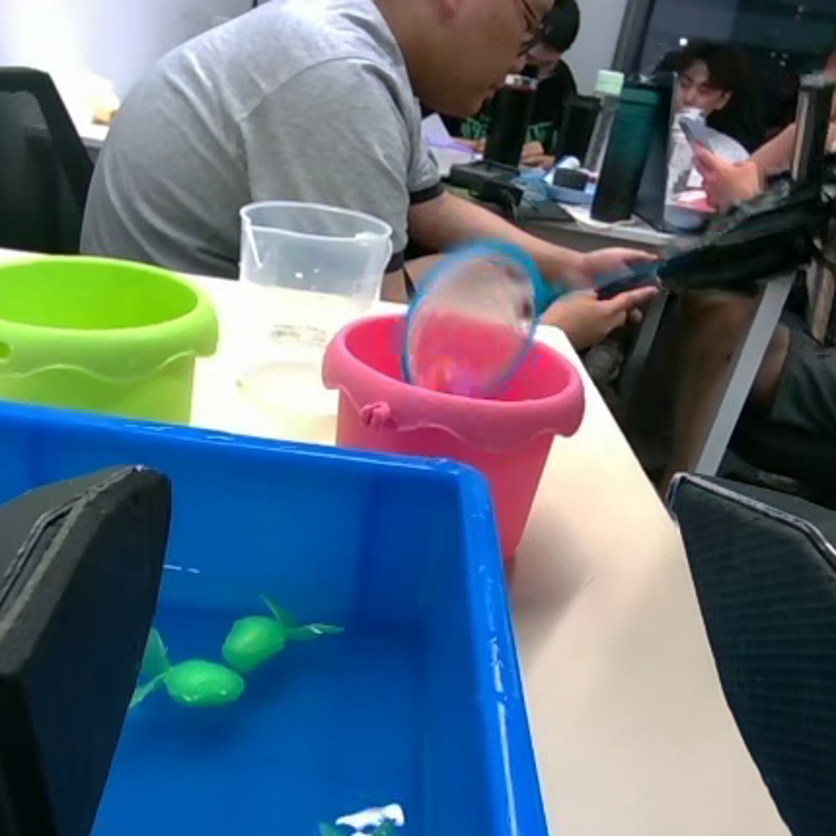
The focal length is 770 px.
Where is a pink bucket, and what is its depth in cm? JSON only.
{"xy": [499, 437], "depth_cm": 30.5}
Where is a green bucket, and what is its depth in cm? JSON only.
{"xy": [119, 342], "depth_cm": 31.1}
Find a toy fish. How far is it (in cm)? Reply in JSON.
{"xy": [258, 638], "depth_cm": 26.7}
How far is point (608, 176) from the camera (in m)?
1.35
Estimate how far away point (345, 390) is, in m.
0.32
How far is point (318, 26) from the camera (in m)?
0.84
